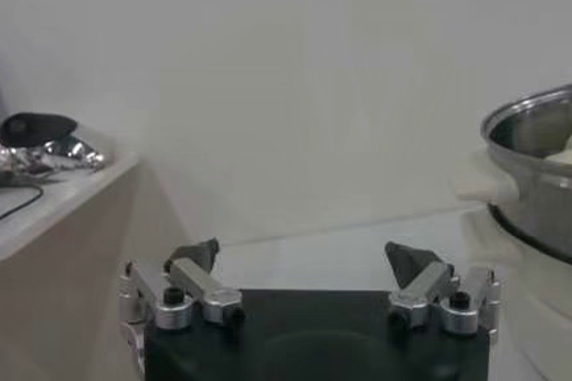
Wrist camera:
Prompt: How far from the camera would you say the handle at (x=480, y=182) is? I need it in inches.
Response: That's 13.7 inches.

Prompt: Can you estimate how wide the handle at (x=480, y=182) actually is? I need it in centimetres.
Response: Maybe 3.7 centimetres.

